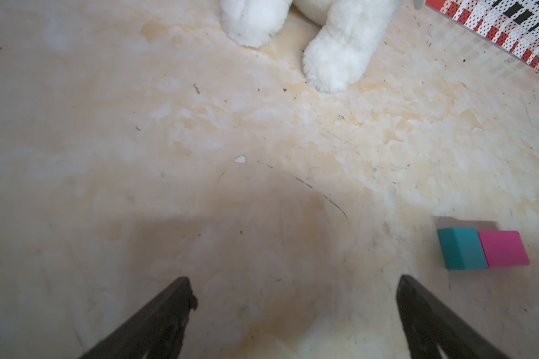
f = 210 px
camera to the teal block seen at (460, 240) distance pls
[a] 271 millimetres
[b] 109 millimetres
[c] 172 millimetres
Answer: [c]
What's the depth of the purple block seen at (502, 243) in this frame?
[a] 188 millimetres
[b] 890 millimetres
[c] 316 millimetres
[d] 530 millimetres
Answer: [a]
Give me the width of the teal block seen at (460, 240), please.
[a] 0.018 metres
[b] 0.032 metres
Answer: [b]
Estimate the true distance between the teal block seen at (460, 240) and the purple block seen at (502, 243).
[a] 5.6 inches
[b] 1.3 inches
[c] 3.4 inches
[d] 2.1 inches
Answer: [d]
